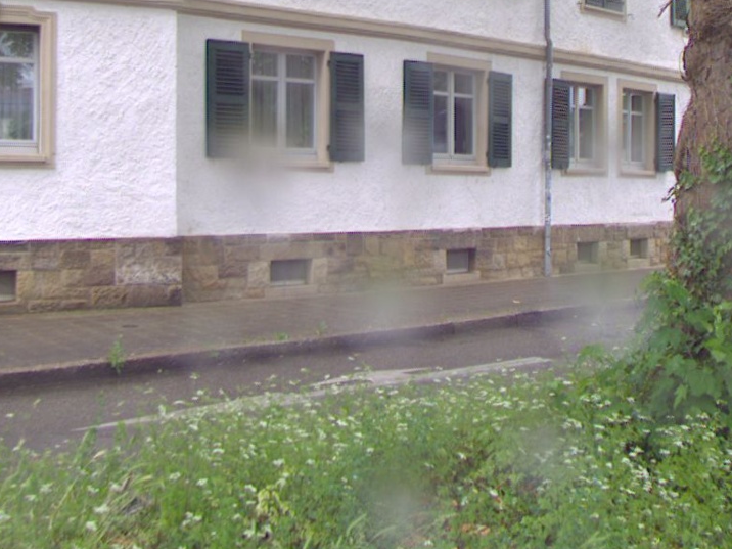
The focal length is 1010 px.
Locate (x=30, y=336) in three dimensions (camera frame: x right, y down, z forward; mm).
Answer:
(-3392, 594, 10341)

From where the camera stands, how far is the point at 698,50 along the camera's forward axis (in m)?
5.02

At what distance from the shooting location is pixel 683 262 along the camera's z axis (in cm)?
498

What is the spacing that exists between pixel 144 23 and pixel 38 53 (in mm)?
1327

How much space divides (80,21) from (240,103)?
2354mm

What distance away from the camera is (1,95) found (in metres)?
12.4

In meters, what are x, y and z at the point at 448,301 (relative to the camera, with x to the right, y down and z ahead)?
(1.08, 0.33, 13.43)

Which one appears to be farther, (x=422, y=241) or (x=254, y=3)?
(x=422, y=241)

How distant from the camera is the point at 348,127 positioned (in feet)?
47.7

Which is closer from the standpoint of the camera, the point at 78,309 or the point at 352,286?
the point at 78,309

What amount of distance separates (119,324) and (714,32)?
7.85 m

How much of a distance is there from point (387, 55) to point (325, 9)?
133cm

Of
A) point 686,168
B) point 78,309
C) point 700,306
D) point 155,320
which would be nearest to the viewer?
point 700,306

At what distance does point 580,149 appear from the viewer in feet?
61.1

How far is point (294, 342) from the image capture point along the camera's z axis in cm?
1057

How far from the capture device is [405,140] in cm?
1525

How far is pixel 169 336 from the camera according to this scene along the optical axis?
10.4 meters

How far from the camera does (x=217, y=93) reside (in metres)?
13.2

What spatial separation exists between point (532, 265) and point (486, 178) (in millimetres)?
1852

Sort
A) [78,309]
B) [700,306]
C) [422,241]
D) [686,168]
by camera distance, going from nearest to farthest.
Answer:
[700,306] < [686,168] < [78,309] < [422,241]

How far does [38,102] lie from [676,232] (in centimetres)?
916

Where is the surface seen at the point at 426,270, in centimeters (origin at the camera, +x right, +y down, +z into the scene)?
(95, -7, 1571)

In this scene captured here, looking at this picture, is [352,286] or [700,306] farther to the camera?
[352,286]
